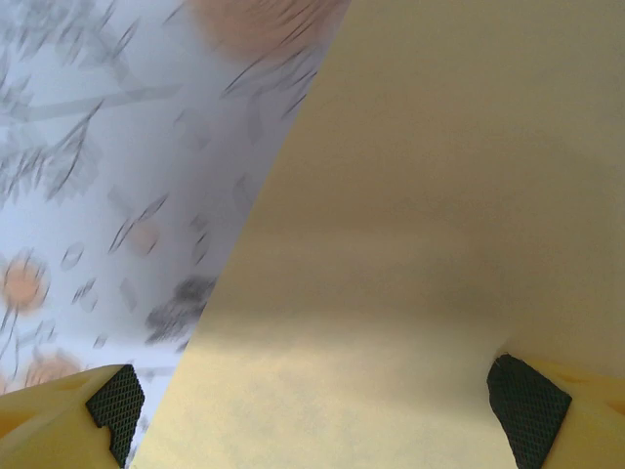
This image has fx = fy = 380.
### How far back from the lens is point (560,349)? Round it.
Approximately 9 centimetres.

### From where the camera is, is point (82,436) the more distant one compared to the flower-printed worktop at pixel (98,148)? Answer yes or no.
No.

### From where this photo was taken, how far away is point (124,263)? Round it.
Approximately 11 centimetres.

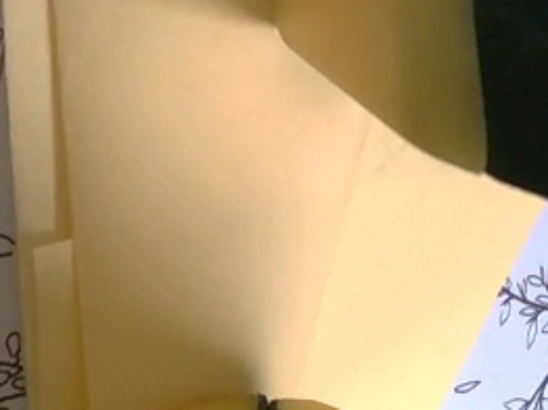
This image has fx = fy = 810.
### How far back from the lens is the paper at pixel (182,123)? Round it.
Approximately 9 centimetres.

### From where the camera is, is point (513,240) the more distant one compared to point (303,15)? Answer yes or no.
Yes.

### From where this photo was taken, how far away is point (176,161)? Round it.
Approximately 9 centimetres.

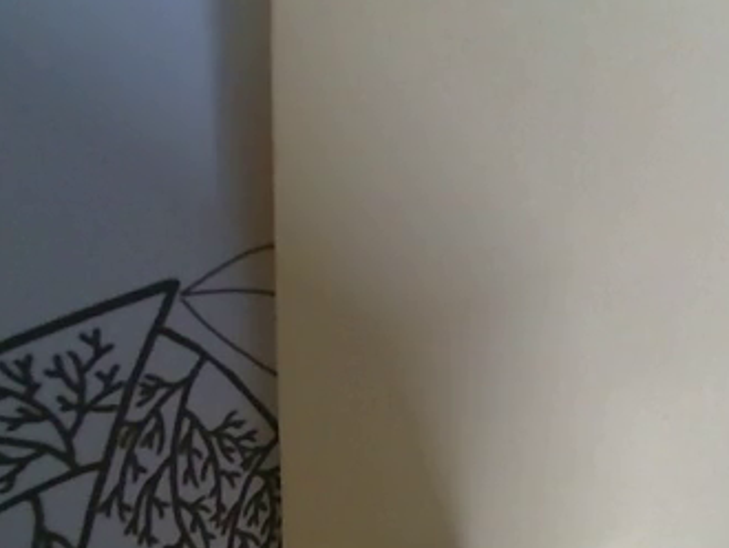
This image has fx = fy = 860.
### How far back from the lens is the paper at pixel (615,184)? Round it.
Approximately 9 centimetres.

### From where the camera is, is point (387,129) the more distant one compared to point (727,102)? Answer yes or no.
No.

### From where this photo was taken, how far away is point (562,334)? Round it.
Approximately 9 centimetres.

